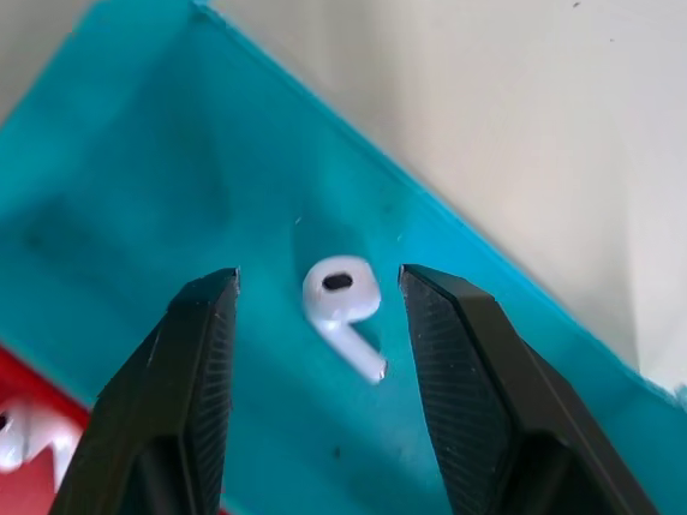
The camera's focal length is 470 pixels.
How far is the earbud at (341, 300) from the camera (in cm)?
14.0
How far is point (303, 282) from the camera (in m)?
0.144
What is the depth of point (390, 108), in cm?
14.5
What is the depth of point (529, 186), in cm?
14.8
